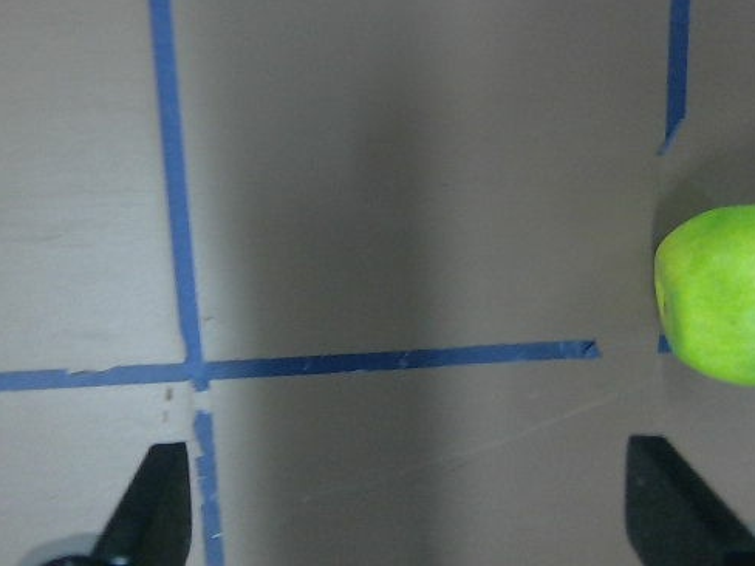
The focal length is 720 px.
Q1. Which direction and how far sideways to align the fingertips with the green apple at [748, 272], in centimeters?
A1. The lateral move that lines the hand up with the green apple at [748, 272] is 16.1 cm right.

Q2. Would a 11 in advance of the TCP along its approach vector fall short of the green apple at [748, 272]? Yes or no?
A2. no

